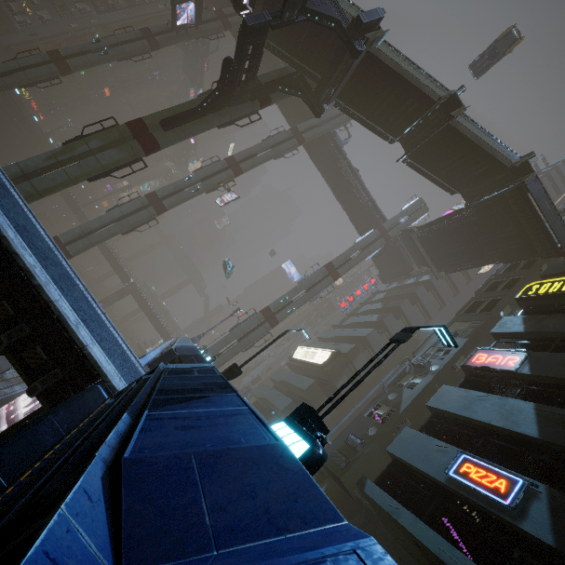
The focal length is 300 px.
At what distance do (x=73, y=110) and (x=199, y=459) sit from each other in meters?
83.2

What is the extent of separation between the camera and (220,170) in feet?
103

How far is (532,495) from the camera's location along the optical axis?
839 centimetres

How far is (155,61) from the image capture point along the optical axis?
210 feet

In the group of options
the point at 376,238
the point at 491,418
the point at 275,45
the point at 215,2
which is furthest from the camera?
the point at 215,2

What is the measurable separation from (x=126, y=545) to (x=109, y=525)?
0.14 meters

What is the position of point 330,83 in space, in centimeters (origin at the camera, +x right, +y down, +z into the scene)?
(345, -1407, 2112)

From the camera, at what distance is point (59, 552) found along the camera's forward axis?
1.00 m

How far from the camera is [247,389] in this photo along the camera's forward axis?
46.1 metres

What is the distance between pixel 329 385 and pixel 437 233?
1875cm

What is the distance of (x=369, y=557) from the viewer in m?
0.91

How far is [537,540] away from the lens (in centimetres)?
758

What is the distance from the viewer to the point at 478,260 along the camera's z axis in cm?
2698

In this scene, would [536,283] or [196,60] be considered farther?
[196,60]

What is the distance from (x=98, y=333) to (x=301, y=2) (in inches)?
730

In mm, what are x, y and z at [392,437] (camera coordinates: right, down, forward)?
(6310, 8920, 16853)

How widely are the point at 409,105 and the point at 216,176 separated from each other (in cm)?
1887

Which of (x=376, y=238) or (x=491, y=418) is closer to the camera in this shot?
(x=491, y=418)

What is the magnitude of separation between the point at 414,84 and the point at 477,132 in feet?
19.3

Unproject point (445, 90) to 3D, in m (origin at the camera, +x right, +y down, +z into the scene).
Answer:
(11.29, -13.25, 20.49)

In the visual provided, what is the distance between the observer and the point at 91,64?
2929 centimetres

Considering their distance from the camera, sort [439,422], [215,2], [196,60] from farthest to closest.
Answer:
1. [196,60]
2. [215,2]
3. [439,422]

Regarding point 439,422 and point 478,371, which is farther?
point 478,371
